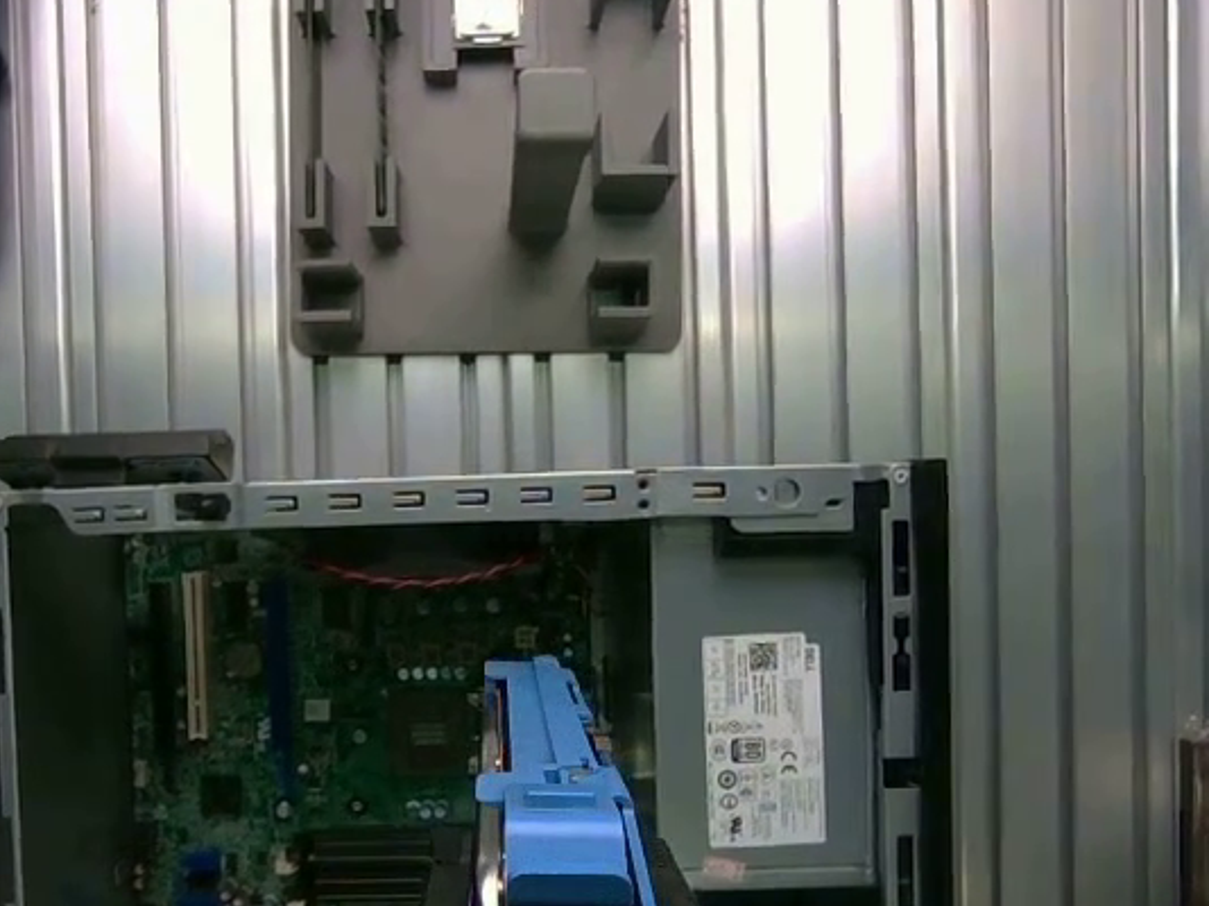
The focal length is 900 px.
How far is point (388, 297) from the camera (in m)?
0.475
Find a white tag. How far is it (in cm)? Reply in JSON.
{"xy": [764, 680], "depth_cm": 32.3}
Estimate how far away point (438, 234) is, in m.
0.474
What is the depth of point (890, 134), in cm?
47.7
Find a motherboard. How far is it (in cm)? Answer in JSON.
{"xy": [306, 687], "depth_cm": 46.8}
